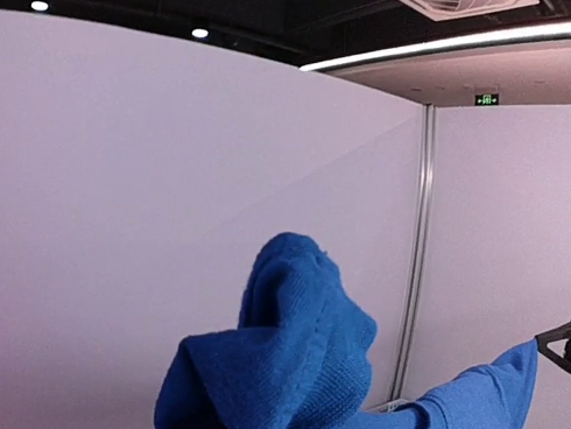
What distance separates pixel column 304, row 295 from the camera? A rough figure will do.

8 centimetres.

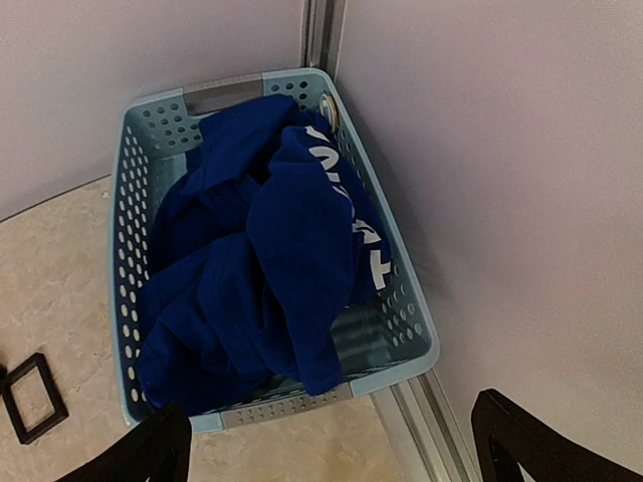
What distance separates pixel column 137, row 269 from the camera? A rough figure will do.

25 centimetres.

